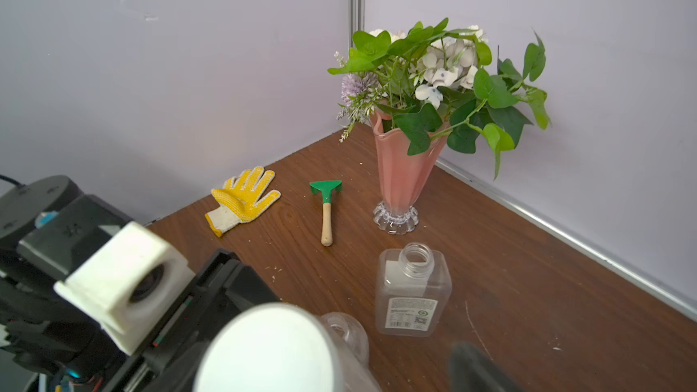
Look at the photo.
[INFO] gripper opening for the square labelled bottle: 9.1 cm
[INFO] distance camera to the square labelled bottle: 33.1 cm
